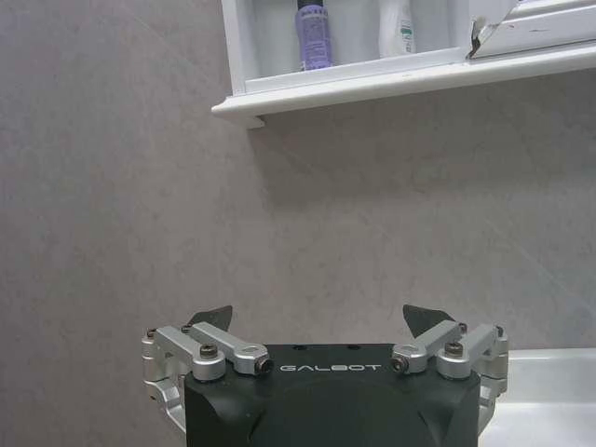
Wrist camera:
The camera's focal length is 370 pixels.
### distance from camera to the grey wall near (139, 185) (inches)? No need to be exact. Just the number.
22

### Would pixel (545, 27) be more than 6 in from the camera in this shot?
yes

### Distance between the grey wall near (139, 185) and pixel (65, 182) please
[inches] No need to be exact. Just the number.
5

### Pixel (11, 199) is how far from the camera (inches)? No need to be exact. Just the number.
24

